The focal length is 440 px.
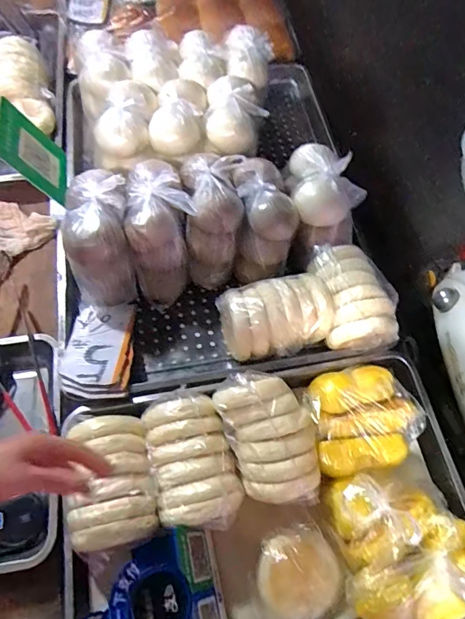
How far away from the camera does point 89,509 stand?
58.1 centimetres

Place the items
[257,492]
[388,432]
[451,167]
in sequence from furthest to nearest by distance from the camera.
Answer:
[451,167]
[388,432]
[257,492]

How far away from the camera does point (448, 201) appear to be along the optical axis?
1303 mm

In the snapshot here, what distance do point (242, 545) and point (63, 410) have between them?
359 mm

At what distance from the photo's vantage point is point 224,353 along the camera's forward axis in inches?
31.69

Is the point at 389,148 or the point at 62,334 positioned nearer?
the point at 62,334

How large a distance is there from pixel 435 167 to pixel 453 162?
0.049 metres

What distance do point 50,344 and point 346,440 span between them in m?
0.505

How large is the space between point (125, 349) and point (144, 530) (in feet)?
0.913

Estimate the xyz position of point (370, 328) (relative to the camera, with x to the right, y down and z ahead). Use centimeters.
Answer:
(22.3, 3.1, 71.0)

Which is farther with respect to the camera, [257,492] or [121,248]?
[121,248]

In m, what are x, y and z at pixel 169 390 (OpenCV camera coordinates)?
(-0.101, 0.131, 0.715)

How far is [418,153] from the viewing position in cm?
130.4

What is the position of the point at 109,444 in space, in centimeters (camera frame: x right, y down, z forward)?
(-16.9, 18.8, 62.0)

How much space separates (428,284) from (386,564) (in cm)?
101.2

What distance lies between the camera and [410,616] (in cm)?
56.2

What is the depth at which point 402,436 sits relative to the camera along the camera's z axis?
0.690 metres

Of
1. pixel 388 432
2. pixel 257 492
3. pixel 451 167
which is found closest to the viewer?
pixel 257 492

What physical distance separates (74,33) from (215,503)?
1.070 m

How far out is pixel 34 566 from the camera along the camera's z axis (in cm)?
60.5

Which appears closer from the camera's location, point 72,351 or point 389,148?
point 72,351

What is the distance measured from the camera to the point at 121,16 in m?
1.131

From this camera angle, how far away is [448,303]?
4.002 feet
